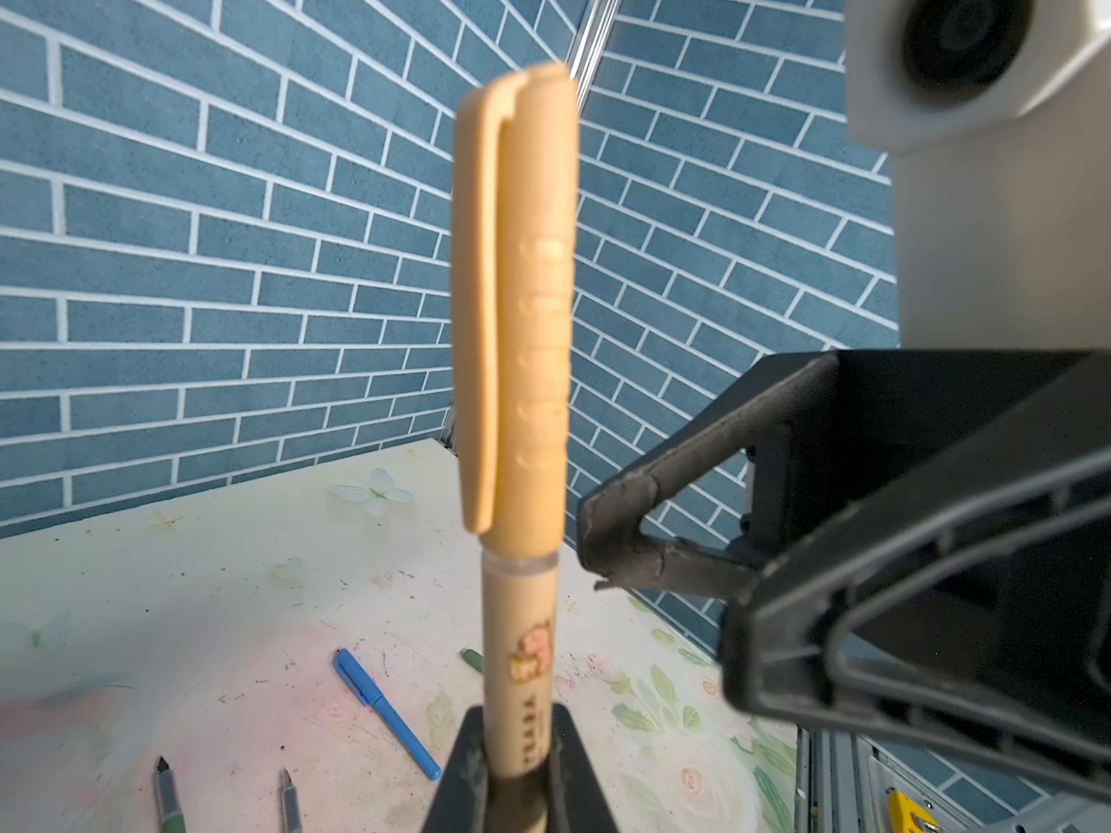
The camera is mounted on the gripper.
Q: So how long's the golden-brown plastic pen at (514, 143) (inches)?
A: 4
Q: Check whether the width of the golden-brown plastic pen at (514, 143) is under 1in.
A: yes
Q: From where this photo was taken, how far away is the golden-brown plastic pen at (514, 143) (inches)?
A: 2
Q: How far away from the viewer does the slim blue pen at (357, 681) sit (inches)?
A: 17
